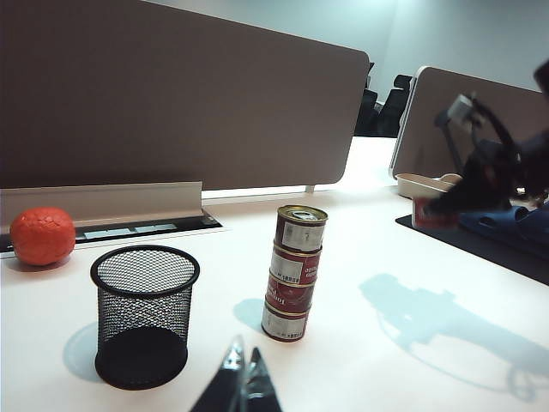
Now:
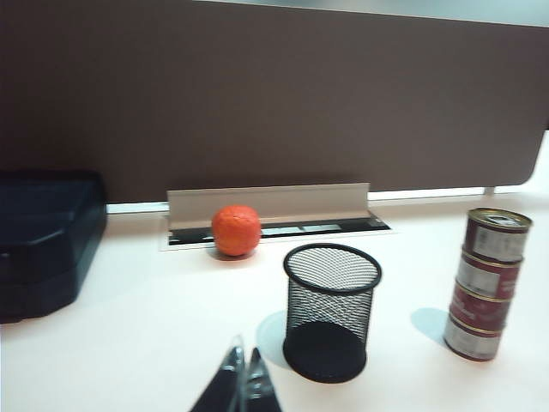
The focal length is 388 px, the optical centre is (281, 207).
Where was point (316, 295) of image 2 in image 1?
[130, 301]
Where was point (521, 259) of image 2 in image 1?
[319, 248]
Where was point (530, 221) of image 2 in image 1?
[326, 215]
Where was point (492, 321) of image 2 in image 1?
[299, 304]
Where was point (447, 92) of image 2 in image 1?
[271, 98]
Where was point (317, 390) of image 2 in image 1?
[130, 399]
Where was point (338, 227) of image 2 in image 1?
[173, 226]
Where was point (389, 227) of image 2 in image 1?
[221, 225]
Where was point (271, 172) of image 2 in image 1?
[92, 170]
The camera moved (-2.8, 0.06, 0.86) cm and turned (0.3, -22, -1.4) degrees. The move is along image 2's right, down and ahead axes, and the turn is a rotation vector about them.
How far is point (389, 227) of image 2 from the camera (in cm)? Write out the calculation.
Match in image 1: (221, 225)
Lens distortion: small
Corrected for the turn = (221, 225) rotated by (-0.3, 22, 1.4) degrees = (372, 228)
Disparity in x = 372 - 389 = -17 px
Pixels from centre = 372 - 281 = 91 px
Depth = (focal length × move right - pixels from centre × move ahead) / disparity = (388 × (-2.8) - 91 × 0.86) / (-17) = (-1086.4 - 78.26) / (-17) = -1164.66 / (-17) = 68.5 cm
